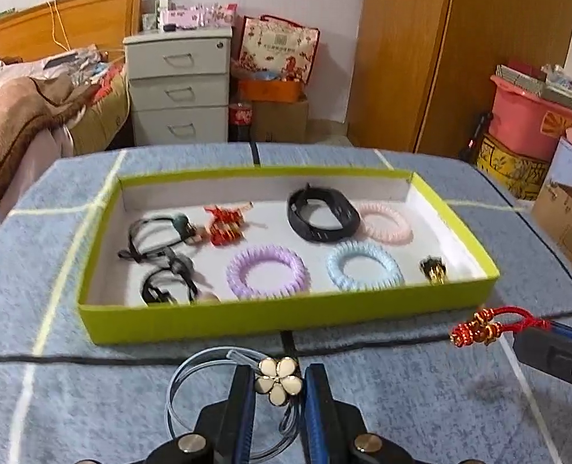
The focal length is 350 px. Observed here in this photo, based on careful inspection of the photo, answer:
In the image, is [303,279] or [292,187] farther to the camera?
[292,187]

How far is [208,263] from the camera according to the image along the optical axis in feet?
0.80

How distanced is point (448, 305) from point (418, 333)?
0.03 meters

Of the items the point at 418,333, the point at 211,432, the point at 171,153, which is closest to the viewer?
the point at 211,432

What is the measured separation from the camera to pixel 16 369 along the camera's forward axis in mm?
152

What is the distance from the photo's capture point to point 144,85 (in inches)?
46.10

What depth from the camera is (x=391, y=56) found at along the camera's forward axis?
1.20m

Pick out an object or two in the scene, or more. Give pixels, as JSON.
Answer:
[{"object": "flower bangle", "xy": [279, 381]}]

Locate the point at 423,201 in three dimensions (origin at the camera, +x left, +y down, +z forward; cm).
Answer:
(-13.0, -3.2, 31.8)

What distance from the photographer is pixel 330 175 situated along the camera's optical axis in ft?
1.04

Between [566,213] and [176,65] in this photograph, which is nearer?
[566,213]

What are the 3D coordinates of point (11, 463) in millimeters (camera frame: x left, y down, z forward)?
(141, 110, 108)

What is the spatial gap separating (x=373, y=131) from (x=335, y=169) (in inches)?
48.97

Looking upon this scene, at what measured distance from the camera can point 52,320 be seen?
18.7 cm

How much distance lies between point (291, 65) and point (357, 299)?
1.53 metres

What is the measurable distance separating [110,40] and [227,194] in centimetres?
154.3

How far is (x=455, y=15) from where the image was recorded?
0.82 meters

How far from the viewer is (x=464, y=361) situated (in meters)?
0.19
